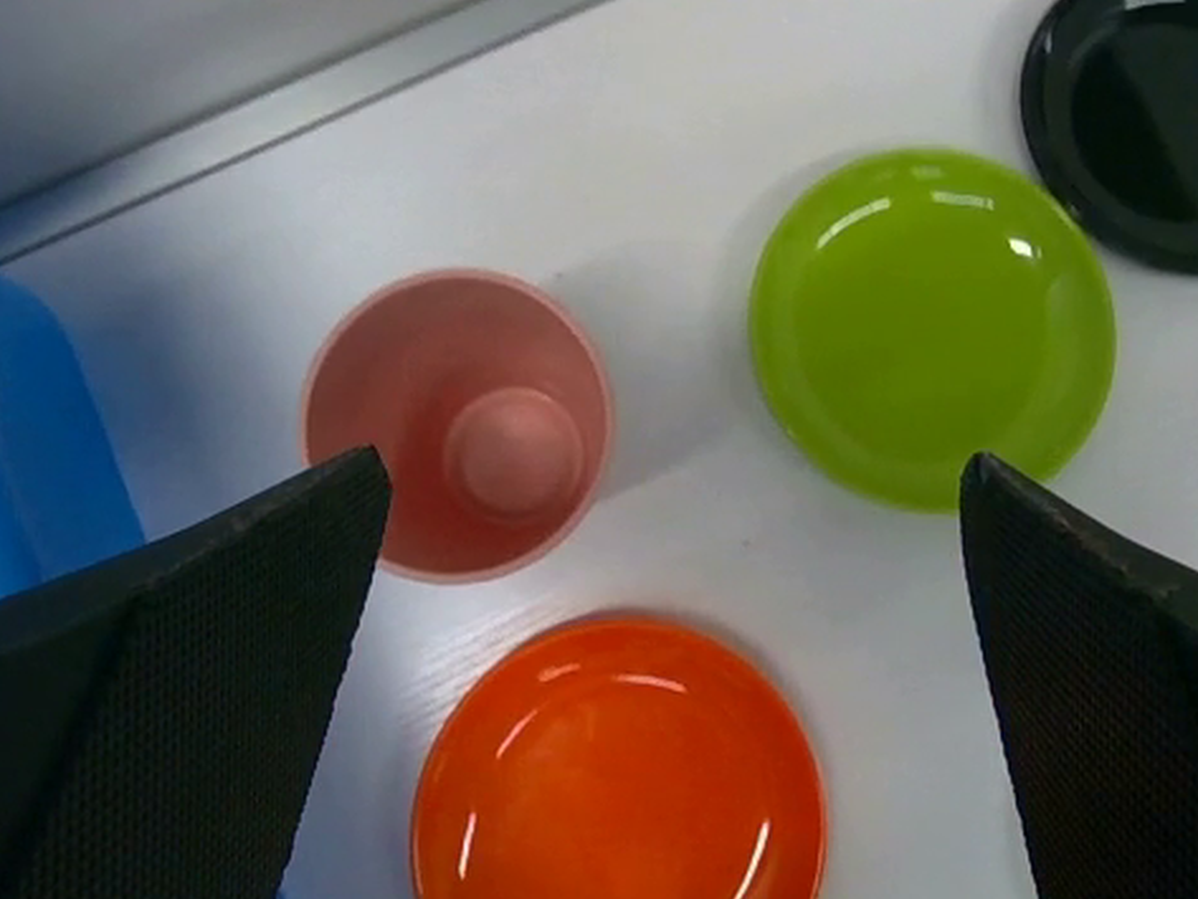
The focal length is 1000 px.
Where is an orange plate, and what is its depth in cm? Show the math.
Position in the image: (619, 801)
Edges: (419, 786), (819, 786)
Span in the image = 819 − 419 = 400 px
Real span ≈ 14.6 cm
Depth = focal length × real span / span in the image = 1000 × 14.6 / 400 = 36.5 cm
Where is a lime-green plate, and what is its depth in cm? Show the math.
Position in the image: (935, 327)
Edges: (761, 384), (1099, 268)
Span in the image = √((1099 − 761)² + (384 − 268)²) = 357 px
Real span ≈ 15.0 cm
Depth = focal length × real span / span in the image = 1000 × 15.0 / 357 = 42.0 cm
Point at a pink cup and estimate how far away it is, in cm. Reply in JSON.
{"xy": [457, 370], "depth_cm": 35.9}
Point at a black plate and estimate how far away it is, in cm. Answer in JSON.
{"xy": [1189, 105], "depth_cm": 43.9}
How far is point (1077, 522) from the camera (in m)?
0.11
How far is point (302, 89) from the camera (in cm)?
42.4
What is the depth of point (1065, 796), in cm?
10.3
